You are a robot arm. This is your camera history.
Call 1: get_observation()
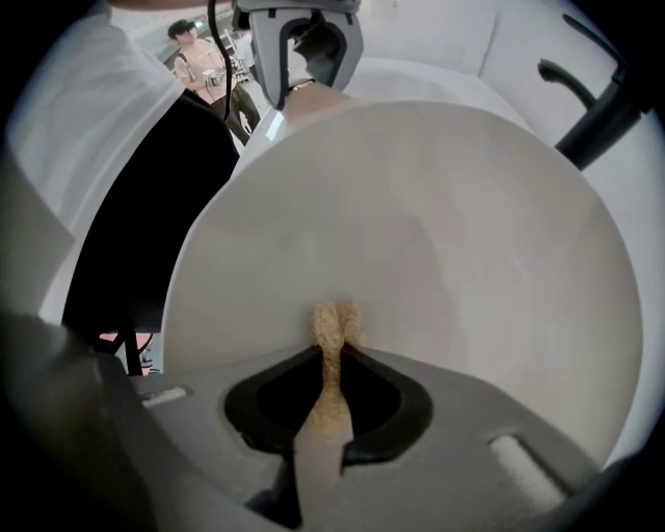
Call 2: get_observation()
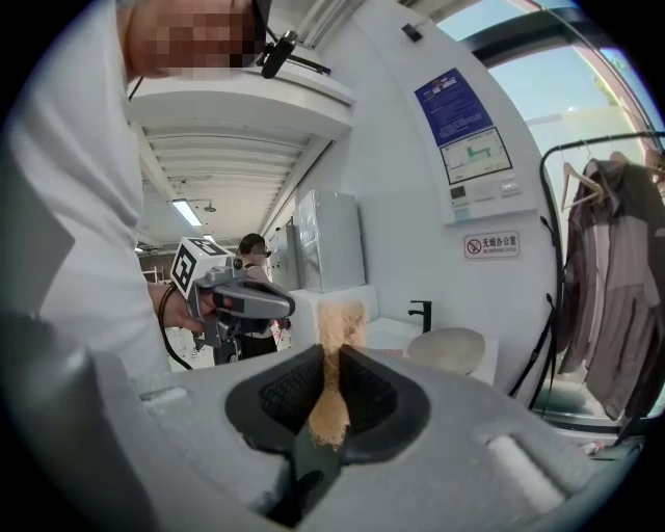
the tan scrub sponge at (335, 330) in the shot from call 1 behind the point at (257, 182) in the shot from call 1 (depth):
2.9 cm
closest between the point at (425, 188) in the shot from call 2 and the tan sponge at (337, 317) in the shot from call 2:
The tan sponge at (337, 317) in the shot from call 2
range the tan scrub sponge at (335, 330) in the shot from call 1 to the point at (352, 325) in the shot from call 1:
1.3 cm
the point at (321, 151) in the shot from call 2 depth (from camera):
156.7 cm
